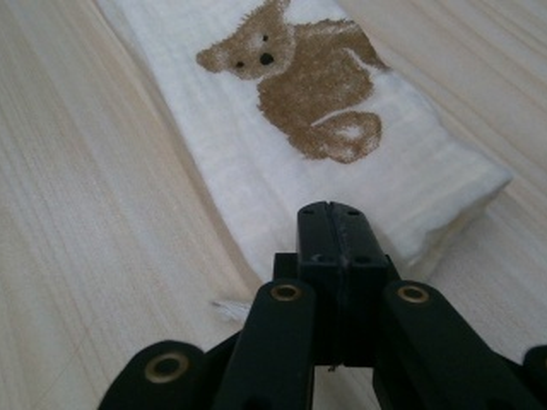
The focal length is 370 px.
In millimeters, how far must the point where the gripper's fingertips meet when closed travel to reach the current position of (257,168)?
26

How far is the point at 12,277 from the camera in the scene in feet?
0.432

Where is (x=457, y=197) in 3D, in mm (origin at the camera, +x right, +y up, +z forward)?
(47, 2, 93)

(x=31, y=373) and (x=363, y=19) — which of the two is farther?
(x=363, y=19)

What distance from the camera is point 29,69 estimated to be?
16.7 centimetres

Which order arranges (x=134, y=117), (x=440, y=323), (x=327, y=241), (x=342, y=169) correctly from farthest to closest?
1. (x=134, y=117)
2. (x=342, y=169)
3. (x=327, y=241)
4. (x=440, y=323)

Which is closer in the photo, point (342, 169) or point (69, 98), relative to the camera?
point (342, 169)

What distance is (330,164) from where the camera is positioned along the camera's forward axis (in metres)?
0.110

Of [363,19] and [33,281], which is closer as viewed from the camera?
[33,281]

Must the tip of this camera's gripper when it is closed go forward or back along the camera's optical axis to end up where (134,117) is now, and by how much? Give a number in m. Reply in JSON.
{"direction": "forward", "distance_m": 0.037}

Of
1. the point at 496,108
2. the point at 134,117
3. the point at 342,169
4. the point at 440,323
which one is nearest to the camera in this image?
the point at 440,323

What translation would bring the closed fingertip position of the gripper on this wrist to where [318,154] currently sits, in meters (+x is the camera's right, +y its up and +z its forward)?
(0.000, 0.022, 0.001)

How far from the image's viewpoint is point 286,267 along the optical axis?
0.280 ft

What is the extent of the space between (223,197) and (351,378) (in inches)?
2.52

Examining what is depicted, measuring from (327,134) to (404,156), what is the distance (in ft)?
0.080

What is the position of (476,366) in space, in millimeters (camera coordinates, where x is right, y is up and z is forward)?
(28, -23, 50)

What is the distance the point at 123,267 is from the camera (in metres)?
0.127

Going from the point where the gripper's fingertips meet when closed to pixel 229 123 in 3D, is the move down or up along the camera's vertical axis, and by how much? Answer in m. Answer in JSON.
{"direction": "up", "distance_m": 0.034}

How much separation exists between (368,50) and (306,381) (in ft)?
0.367

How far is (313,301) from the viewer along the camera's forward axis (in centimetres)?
6.7

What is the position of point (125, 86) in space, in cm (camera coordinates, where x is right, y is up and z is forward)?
(-6.1, 4.9, 15.6)

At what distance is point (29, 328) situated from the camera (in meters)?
0.124

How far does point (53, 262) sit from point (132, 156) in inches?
1.81

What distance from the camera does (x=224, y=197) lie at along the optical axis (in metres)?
0.118

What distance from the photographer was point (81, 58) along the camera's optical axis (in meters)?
0.165

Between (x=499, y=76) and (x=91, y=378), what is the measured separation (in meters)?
0.173

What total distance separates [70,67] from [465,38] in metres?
0.165
